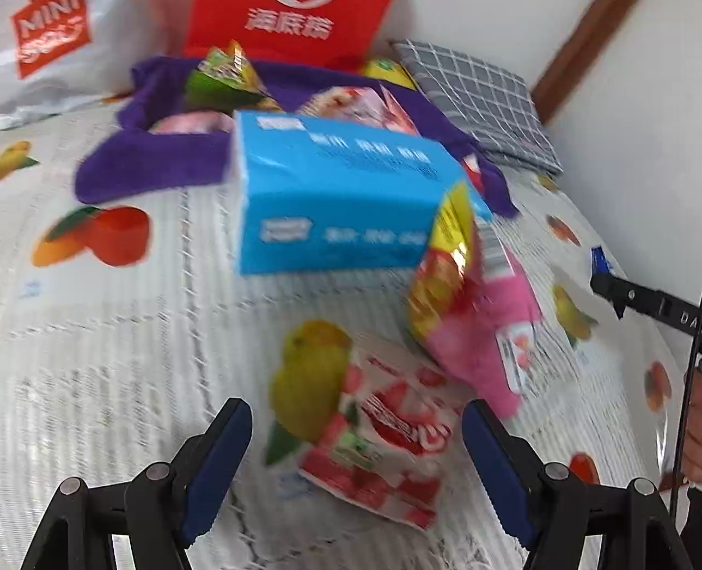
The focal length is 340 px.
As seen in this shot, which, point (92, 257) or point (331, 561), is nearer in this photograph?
point (331, 561)

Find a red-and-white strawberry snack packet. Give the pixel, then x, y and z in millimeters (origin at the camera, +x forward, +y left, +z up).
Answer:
(385,428), at (124, -14, -57)

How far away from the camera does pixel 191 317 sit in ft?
0.49

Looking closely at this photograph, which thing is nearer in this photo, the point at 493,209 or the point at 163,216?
the point at 163,216

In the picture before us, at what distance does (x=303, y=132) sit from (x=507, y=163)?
1.253 feet

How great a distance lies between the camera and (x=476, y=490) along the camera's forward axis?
0.14m

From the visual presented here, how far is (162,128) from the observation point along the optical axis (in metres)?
0.19

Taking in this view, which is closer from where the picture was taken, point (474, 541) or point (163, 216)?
point (474, 541)

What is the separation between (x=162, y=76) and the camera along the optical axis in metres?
0.24

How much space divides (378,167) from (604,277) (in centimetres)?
18.4

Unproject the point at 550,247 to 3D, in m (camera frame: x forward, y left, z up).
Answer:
(0.325, -0.221, 0.046)

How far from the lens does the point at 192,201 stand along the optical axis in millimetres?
197

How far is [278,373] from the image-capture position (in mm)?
147

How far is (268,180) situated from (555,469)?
0.15m

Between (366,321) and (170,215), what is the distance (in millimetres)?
136

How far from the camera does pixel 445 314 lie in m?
0.15

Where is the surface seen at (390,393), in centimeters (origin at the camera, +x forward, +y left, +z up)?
(13.5, -1.6, -4.6)

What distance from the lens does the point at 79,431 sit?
96mm
